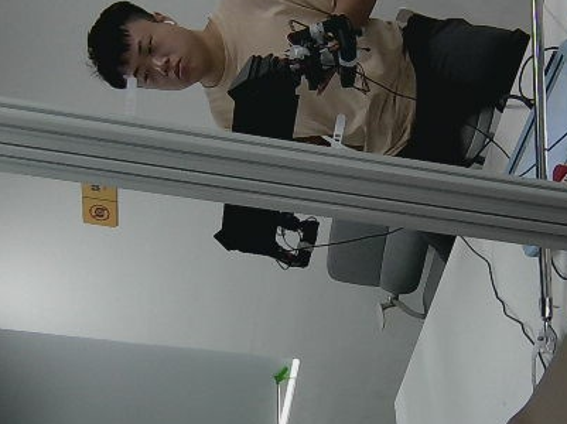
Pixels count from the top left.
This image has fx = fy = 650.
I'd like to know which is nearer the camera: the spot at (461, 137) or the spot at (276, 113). spot at (276, 113)
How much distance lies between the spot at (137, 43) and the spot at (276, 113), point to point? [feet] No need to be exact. 2
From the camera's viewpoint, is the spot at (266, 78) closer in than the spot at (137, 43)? Yes.
